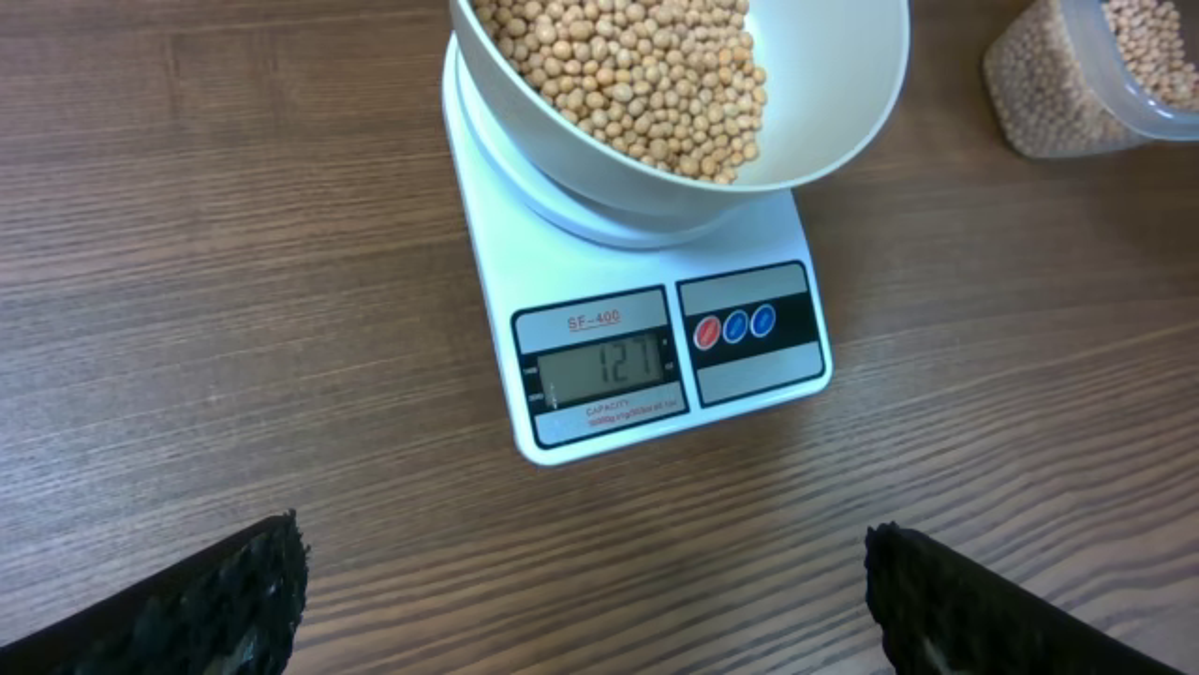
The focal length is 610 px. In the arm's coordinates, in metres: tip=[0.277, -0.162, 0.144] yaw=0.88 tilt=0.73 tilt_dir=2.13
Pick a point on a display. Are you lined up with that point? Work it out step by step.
Display: at (589, 372)
Spot straight below the gripper: (491, 510)
Offset right in the picture: about 0.034 m
Offset up in the picture: about 0.054 m
Picture right, in the arm's axes = (cos(yaw), sin(yaw)) = (cos(0.88), sin(0.88)) = (0.637, 0.771)
Picture up, in the arm's axes = (-sin(yaw), cos(yaw)) = (-0.771, 0.637)
Move = offset right * picture right + offset up * picture up = 0.034 * (0.637, 0.771) + 0.054 * (-0.771, 0.637) = (-0.020, 0.061) m
New position = tip + move = (0.277, -0.162) + (-0.020, 0.061) = (0.257, -0.101) m
Length of the move = sqrt((-0.020)^2 + 0.061^2) = 0.064 m
Lined up (within 0.02 m)? 0.064 >= 0.02, so no
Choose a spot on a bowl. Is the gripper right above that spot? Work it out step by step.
Bowl: at (830, 44)
Spot straight below the gripper: (491, 510)
Offset right in the picture: about 0.117 m
Offset up in the picture: about 0.183 m
Picture right, in the arm's axes = (cos(yaw), sin(yaw)) = (cos(0.88), sin(0.88)) = (0.637, 0.771)
Picture up, in the arm's axes = (-sin(yaw), cos(yaw)) = (-0.771, 0.637)
Move = offset right * picture right + offset up * picture up = 0.117 * (0.637, 0.771) + 0.183 * (-0.771, 0.637) = (-0.067, 0.207) m
New position = tip + move = (0.277, -0.162) + (-0.067, 0.207) = (0.210, 0.045) m
Length of the move = sqrt((-0.067)^2 + 0.207^2) = 0.218 m
Lined up (within 0.02 m)? 0.218 >= 0.02, so no
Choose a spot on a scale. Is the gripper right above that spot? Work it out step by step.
Scale: at (660, 336)
Spot straight below the gripper: (491, 510)
Offset right in the picture: about 0.065 m
Offset up in the picture: about 0.072 m
Picture right, in the arm's axes = (cos(yaw), sin(yaw)) = (cos(0.88), sin(0.88)) = (0.637, 0.771)
Picture up, in the arm's axes = (-sin(yaw), cos(yaw)) = (-0.771, 0.637)
Move = offset right * picture right + offset up * picture up = 0.065 * (0.637, 0.771) + 0.072 * (-0.771, 0.637) = (-0.014, 0.096) m
New position = tip + move = (0.277, -0.162) + (-0.014, 0.096) = (0.263, -0.066) m
Length of the move = sqrt((-0.014)^2 + 0.096^2) = 0.097 m
Lined up (within 0.02 m)? 0.097 >= 0.02, so no
